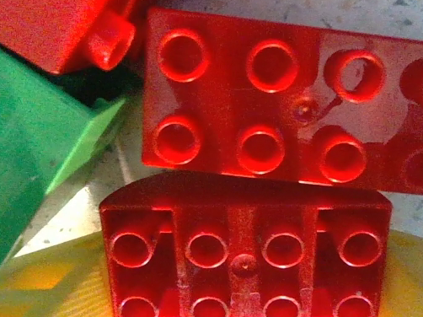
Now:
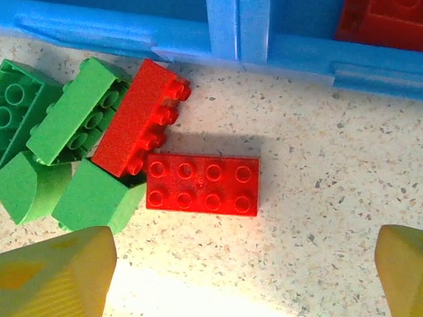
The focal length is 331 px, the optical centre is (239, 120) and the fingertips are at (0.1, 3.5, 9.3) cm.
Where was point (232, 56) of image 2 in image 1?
out of view
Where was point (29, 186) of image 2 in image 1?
out of view
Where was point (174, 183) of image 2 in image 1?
[231, 101]
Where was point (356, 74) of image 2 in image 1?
out of view
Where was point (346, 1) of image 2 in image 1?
out of view
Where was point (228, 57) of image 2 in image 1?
out of view
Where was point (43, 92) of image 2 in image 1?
out of view
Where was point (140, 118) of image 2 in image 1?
out of view
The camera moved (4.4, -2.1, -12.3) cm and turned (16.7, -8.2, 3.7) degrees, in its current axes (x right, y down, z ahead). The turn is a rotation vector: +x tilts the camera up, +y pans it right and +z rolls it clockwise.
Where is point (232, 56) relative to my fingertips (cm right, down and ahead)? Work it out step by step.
Match in image 1: out of view, so can't triangulate
Depth ≈ 14.2 cm
Right of the camera = (x − centre x) × depth ÷ focal length = (232 − 239) × 14.2 ÷ 331 = -0.3 cm
Down from the camera = (y − centre y) × depth ÷ focal length = (56 − 120) × 14.2 ÷ 331 = -2.7 cm
Offset = (right, down, depth) − fingertips = (-0.3, -2.7, 14.2) − (0.1, 3.5, 9.3) = (-0.4, -6.2, 4.9) cm
Would closing now pinch that exact spot? no
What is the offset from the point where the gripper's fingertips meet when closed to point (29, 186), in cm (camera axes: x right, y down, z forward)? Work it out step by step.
Match in image 1: out of view, so can't triangulate
Depth ≈ 18.3 cm
Right of the camera = (x − centre x) × depth ÷ focal length = (29 − 239) × 18.3 ÷ 331 = -11.6 cm
Down from the camera = (y − centre y) × depth ÷ focal length = (186 − 120) × 18.3 ÷ 331 = 3.6 cm
Offset = (right, down, depth) − fingertips = (-11.6, 3.6, 18.3) − (0.1, 3.5, 9.3) = (-11.7, 0.1, 9.0) cm
Would closing now pinch that exact spot? no
